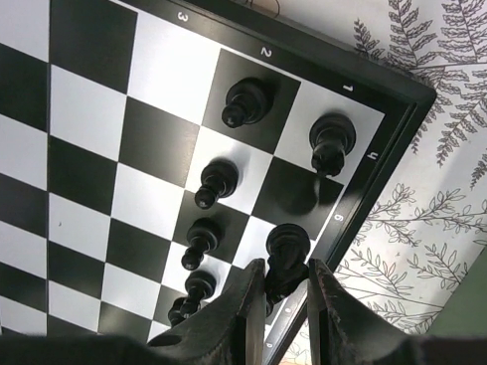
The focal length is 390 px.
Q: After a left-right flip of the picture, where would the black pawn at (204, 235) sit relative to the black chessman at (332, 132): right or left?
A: right
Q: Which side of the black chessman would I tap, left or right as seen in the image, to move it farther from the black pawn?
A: left
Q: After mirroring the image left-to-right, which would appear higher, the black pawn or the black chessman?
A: the black chessman
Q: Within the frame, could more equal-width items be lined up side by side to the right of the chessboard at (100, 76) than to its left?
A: yes
